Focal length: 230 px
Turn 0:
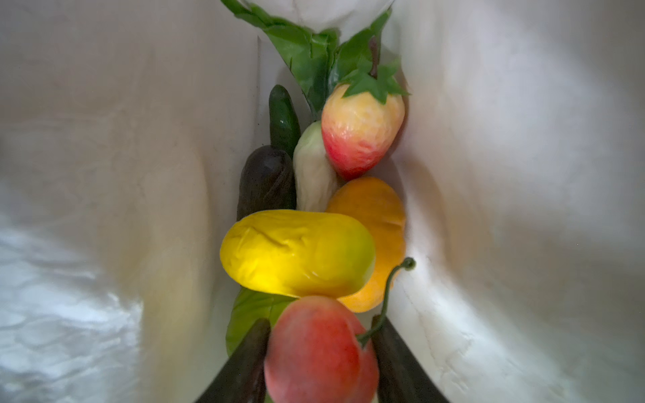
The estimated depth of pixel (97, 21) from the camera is 7 centimeters.
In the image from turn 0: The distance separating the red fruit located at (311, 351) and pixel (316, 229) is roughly 5 centimeters.
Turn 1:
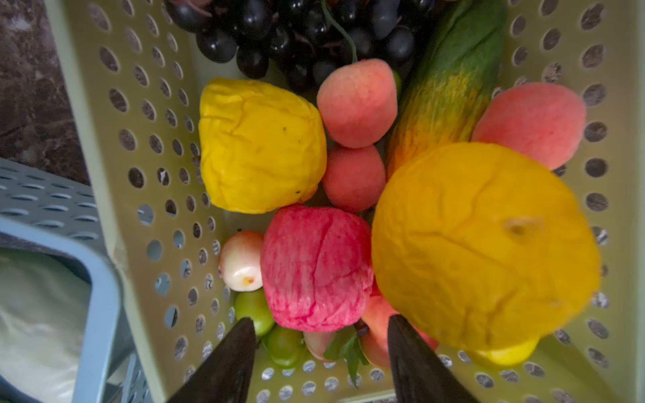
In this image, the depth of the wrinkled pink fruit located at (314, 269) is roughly 11 centimeters.
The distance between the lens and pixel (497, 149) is 8 centimeters.
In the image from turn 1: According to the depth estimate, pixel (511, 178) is 7 centimeters from the camera.
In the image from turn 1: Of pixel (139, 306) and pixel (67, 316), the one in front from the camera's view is pixel (139, 306).
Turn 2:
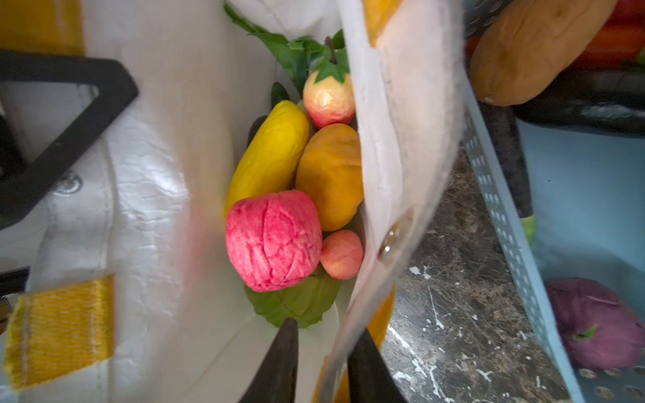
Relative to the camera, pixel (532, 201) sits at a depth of 20 centimeters.
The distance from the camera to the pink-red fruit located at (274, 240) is 14 centimeters.
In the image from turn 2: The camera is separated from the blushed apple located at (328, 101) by 18 centimeters.
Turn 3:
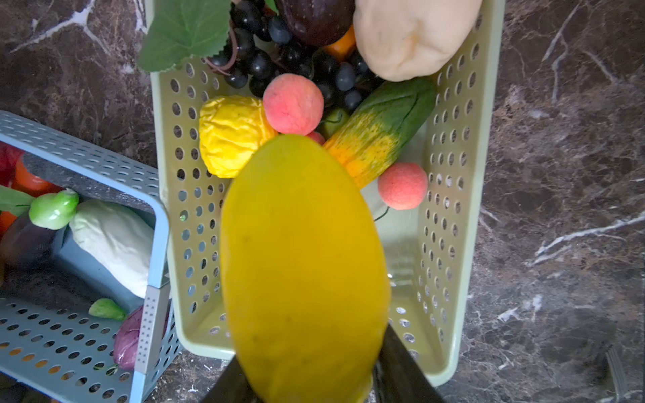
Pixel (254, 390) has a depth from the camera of 7 centimeters.
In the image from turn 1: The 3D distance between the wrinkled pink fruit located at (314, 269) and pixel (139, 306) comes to 7 centimeters.
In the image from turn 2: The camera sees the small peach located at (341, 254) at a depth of 18 centimeters.
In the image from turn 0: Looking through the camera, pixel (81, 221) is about 7 centimeters away.
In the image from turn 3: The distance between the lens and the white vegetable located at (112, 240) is 22 centimeters.
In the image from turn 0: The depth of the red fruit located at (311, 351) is 7 centimeters.
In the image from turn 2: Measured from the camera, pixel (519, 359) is 21 centimeters away.
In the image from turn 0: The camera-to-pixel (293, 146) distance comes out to 19 centimeters.
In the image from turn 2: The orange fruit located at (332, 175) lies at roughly 17 centimeters from the camera.
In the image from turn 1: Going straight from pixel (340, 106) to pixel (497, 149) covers 6 centimeters.
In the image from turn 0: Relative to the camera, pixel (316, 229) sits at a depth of 11 centimeters.
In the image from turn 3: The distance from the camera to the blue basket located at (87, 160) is 19 centimeters.
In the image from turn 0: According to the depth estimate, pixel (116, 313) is 8 centimeters from the camera.
